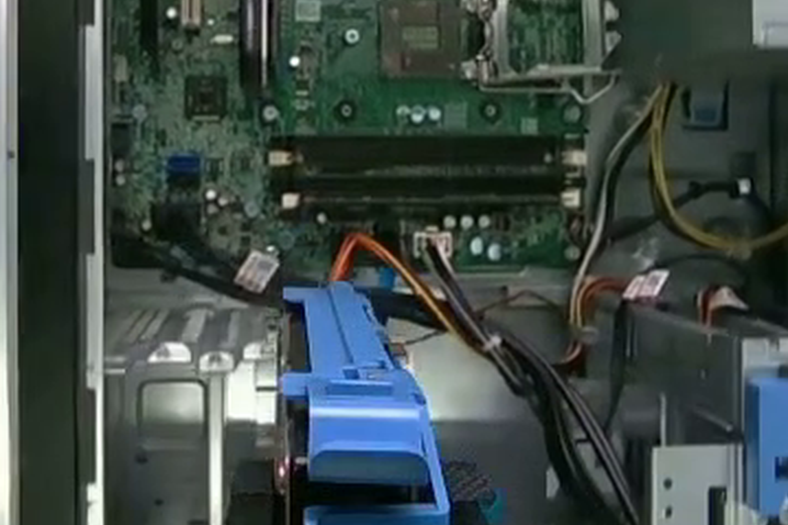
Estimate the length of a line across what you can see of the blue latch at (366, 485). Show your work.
Real span: about 2.0 cm
Edges: (310, 491), (441, 479)
Span in the image = sqrt((441 - 310)^2 + (491 - 479)^2) = 132 px
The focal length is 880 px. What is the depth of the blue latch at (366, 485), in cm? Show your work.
Depth = focal length * real span / span in the image = 880 * 2.0 / 132 = 13.3 cm
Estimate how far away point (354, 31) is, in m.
0.44
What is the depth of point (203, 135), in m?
0.44
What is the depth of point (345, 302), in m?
0.25
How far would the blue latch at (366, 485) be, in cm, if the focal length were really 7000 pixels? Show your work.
Depth = focal length * real span / span in the image = 7000 * 2.0 / 132 = 106.1 cm
